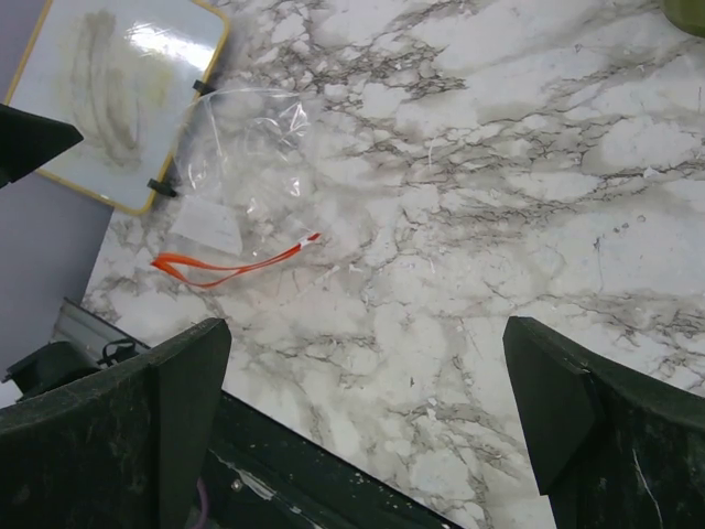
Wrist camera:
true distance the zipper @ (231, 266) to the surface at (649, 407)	0.55 m.
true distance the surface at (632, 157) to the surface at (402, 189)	0.21 m.
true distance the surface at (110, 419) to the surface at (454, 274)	0.36 m.
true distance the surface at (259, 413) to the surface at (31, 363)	0.24 m.
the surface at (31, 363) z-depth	0.52 m.
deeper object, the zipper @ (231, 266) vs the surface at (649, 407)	The zipper @ (231, 266).
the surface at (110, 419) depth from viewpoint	0.09 m.
